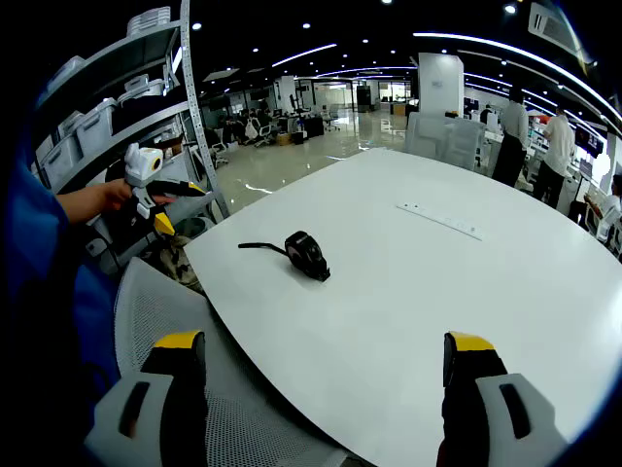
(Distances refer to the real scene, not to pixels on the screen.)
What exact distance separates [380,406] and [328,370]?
4.10 inches

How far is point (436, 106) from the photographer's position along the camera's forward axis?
3.893m

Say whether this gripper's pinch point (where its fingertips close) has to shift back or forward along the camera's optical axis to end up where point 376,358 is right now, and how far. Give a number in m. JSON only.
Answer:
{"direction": "forward", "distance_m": 0.158}

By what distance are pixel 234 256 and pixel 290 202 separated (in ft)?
0.932

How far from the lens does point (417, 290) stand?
0.373 m

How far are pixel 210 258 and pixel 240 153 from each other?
199.11 inches

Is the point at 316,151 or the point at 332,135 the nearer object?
the point at 316,151

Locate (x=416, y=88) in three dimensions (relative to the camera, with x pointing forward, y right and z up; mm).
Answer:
(4226, 2772, 4280)

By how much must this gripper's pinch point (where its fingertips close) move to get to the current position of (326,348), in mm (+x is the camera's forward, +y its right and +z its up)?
(185, 8, -122)

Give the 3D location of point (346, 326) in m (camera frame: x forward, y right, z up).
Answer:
(0.339, 0.049, -0.154)

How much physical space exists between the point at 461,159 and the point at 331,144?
3.594 meters

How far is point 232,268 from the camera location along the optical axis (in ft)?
1.603

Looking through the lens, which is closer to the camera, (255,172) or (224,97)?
(255,172)

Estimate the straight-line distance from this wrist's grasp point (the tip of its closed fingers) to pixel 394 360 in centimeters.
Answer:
23.2

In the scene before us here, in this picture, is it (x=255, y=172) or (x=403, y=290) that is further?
(x=255, y=172)

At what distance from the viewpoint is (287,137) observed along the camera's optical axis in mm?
4452

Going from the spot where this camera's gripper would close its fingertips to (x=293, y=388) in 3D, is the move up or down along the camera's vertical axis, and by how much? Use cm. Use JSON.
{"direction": "down", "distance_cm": 17.1}

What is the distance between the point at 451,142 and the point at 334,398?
4.203 feet

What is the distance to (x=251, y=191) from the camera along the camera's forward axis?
2808mm

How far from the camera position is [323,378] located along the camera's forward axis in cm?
26.9

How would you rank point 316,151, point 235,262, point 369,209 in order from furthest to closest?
1. point 316,151
2. point 369,209
3. point 235,262

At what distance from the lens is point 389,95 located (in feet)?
16.616

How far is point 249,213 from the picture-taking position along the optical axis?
68.9cm

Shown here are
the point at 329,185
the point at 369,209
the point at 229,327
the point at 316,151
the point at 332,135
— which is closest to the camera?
the point at 229,327

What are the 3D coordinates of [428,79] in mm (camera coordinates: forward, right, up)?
(3677, 2903, 4237)

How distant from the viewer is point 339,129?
5.085 meters

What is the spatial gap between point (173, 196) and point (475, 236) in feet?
2.512
